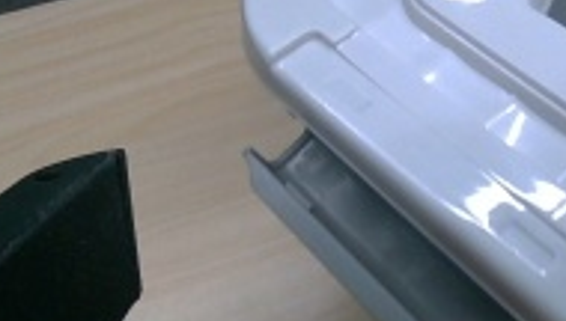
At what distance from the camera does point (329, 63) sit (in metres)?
0.158

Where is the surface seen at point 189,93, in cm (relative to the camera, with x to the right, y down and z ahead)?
(-4.5, -3.4, 33.7)

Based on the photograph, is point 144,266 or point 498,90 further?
point 144,266

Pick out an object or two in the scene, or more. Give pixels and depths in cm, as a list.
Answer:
- grey side latch (403, 280): 14.5 cm

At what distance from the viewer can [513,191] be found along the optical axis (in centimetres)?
13.1

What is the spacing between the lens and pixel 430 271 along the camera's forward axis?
0.475 ft

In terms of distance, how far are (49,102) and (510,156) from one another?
0.887ft

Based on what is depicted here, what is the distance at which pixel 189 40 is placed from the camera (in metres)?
0.359

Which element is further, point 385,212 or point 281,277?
point 281,277

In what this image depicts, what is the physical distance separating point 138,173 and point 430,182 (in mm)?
203

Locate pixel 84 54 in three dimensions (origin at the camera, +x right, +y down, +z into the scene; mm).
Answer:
(-103, -57, 364)

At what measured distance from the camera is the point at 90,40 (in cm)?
37.1

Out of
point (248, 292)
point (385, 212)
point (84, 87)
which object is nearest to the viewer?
point (385, 212)

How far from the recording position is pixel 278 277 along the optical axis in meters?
0.273

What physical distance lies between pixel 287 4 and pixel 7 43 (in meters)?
0.259

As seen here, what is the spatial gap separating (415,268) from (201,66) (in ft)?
0.738

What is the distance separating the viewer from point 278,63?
0.159m

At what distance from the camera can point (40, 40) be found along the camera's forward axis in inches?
14.82
